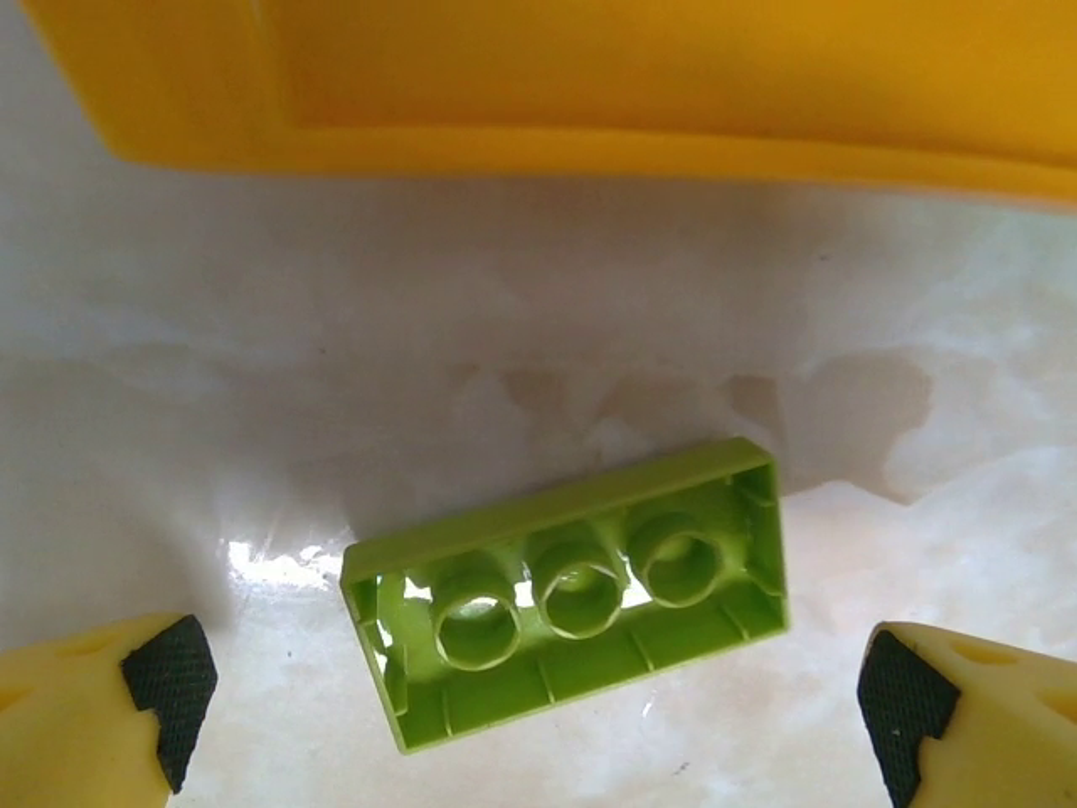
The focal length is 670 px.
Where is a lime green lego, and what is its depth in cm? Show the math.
Location: (498, 613)
Endpoints: (366, 653), (778, 523)
Span in the image = sqrt((778 - 366)**2 + (653 - 523)**2) = 432 px
Actual span ~ 6.4 cm
Depth = focal length * actual span / span in the image = 670 * 6.4 / 432 = 9.9 cm
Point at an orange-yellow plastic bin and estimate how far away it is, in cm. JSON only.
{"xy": [951, 93], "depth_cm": 9.9}
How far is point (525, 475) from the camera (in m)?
0.104
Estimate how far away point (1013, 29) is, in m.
0.098
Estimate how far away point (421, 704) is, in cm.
10.2
